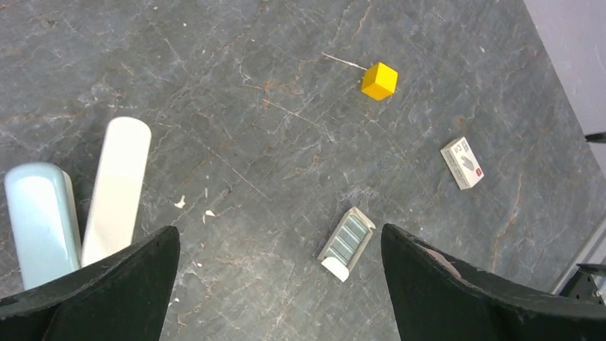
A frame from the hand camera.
**Identify whether the small box @ 457,154 is left or right of the gripper in the image. Tell me briefly.**
Right, judging by the image.

**How far forward of the tool tip is the yellow cube @ 379,85, along the tool axis? Tell me briefly.**
22.7 cm or so.

**how much do we shift the wrist sideways to center the fingers on the yellow cube @ 379,85
Tell me briefly.**
About 10.2 cm right, I think.

**How far past the fingertips, in the pointing direction, is the small box @ 457,154? Tell me briefly.**
20.6 cm or so.

